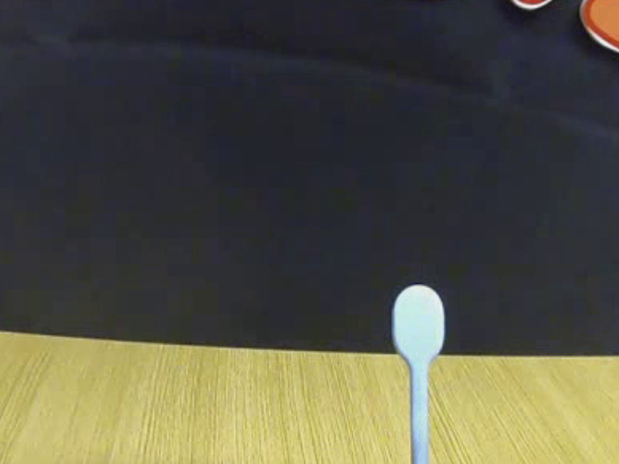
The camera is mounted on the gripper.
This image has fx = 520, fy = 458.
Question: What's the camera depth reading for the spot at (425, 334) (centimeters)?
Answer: 13.0 cm

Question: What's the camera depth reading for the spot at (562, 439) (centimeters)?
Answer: 39.9 cm

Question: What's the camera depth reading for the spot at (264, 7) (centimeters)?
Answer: 33.5 cm

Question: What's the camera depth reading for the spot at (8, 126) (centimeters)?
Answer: 35.2 cm

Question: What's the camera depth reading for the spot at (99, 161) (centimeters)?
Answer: 37.5 cm

